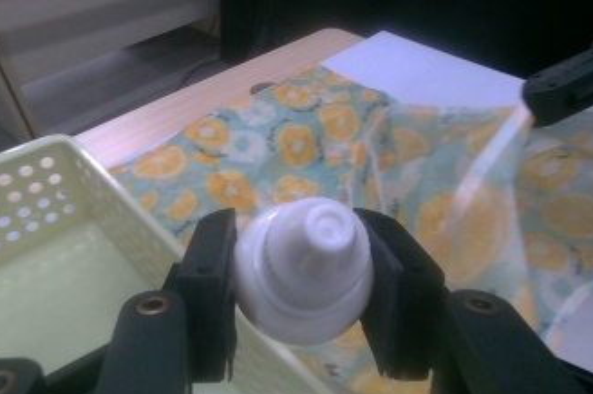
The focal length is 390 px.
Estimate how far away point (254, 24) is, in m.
1.55
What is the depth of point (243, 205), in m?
0.34
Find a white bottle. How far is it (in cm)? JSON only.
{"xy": [302, 255], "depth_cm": 7.1}
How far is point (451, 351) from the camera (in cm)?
6.6
